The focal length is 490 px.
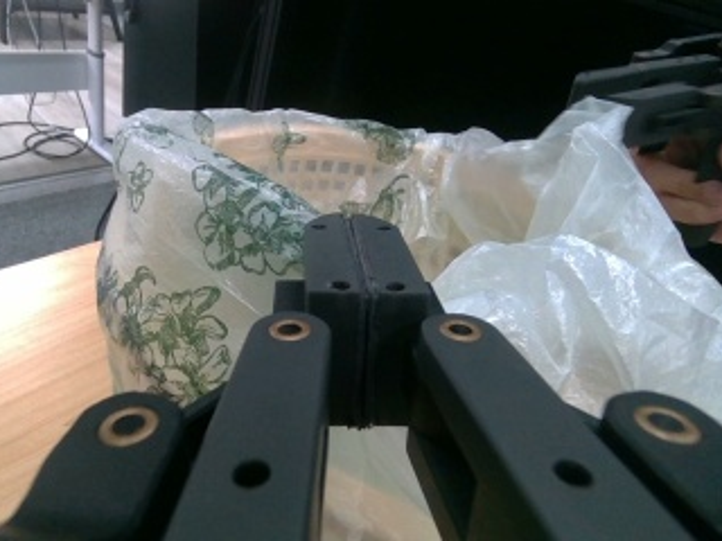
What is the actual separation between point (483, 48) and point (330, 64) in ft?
1.78

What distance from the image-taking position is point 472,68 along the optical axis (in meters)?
1.30

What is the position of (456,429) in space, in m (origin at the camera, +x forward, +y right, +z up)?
(0.067, 0.013, -0.021)

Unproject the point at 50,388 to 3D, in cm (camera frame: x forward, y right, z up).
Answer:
(38.9, -26.1, -10.0)

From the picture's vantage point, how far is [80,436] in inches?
2.21

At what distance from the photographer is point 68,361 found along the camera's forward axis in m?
0.41

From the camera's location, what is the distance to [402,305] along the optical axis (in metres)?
0.09

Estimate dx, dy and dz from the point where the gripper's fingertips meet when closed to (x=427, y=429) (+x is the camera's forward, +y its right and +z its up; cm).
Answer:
(-2.5, 1.6, -3.1)

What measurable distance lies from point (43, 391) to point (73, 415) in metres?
0.04

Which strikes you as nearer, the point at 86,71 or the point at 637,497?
the point at 637,497

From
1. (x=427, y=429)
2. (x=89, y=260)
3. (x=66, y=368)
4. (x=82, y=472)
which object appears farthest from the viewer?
(x=89, y=260)

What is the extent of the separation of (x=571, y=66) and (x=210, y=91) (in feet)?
4.11

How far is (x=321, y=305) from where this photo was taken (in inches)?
3.40

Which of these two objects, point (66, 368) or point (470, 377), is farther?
point (66, 368)

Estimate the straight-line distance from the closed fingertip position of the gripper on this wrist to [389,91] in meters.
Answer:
1.52

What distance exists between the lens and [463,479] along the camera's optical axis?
0.244 feet

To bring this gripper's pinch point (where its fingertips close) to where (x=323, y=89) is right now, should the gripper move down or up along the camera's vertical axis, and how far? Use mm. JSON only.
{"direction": "up", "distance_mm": 607}

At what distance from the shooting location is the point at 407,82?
1468 mm

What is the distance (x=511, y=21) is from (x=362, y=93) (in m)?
0.54

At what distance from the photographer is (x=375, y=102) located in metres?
1.57

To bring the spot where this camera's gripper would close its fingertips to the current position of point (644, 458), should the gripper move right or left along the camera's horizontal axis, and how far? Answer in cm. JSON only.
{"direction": "right", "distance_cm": 3.8}

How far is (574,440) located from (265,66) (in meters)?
1.73

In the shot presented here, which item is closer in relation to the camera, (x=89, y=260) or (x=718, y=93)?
(x=718, y=93)

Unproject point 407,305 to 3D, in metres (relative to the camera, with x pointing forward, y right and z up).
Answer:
(0.088, 0.008, -0.006)

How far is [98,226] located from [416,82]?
1.13 meters

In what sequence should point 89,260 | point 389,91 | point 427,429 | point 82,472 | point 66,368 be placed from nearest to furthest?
point 82,472 → point 427,429 → point 66,368 → point 89,260 → point 389,91

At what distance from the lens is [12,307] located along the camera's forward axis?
0.45 meters
